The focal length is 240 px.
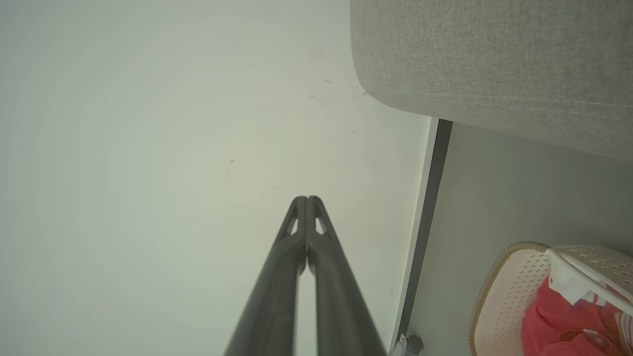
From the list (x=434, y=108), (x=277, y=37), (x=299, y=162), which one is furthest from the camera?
(x=299, y=162)

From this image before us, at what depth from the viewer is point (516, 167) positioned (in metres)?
0.481

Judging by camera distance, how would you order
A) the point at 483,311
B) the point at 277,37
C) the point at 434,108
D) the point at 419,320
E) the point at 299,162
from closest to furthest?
the point at 434,108 < the point at 483,311 < the point at 277,37 < the point at 299,162 < the point at 419,320

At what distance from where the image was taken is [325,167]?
0.646 metres

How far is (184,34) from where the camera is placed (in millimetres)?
479

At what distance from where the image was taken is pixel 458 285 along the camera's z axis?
0.688 metres

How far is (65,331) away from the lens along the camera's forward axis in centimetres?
76.3

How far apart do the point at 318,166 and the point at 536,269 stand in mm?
482

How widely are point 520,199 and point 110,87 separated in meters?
0.886

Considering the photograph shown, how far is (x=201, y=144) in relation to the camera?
578 millimetres

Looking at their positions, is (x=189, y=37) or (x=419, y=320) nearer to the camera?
(x=189, y=37)

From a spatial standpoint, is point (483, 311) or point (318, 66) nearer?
point (483, 311)

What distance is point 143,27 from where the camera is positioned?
1.518 feet

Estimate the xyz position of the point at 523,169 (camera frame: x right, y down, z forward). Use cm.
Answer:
(41.3, -4.9, 46.4)

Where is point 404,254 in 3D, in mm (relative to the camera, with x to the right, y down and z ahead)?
(306, 206, 826)

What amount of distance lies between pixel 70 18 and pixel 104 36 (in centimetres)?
6.6

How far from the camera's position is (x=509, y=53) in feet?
0.429

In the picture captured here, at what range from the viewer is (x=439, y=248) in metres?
0.757

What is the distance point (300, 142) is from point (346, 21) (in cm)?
27.7

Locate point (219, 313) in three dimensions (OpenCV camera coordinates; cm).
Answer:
(-33.2, 41.1, 82.8)

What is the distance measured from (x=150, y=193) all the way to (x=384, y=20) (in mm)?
636

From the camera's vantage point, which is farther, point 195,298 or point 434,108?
point 195,298

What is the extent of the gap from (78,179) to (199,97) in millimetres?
364
